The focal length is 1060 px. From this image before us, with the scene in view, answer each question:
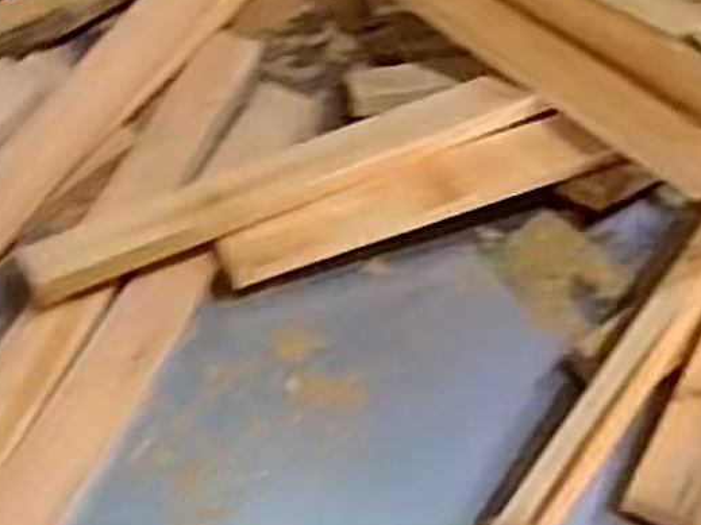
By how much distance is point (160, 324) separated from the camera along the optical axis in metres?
0.748

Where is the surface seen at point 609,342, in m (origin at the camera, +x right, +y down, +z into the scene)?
(0.166, 0.053, 0.783)

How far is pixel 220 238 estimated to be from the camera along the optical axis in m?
0.788

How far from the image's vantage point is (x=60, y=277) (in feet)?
2.362

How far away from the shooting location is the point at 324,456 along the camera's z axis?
2.404ft

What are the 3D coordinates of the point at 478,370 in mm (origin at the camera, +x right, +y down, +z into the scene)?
(84, 77, 806)

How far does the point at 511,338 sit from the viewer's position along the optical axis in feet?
2.725

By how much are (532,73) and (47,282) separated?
435mm

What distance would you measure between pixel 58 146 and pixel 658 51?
1.516 feet

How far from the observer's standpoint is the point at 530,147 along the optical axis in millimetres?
874

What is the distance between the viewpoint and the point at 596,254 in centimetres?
90.0

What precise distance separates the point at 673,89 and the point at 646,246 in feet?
0.416

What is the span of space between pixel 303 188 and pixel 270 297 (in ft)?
0.305

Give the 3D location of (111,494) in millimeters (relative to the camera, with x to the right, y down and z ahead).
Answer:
(-154, 149, 667)

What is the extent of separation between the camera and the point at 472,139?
87.7 cm

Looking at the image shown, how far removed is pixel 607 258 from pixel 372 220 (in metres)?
0.194

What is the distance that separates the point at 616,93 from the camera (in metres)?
0.880
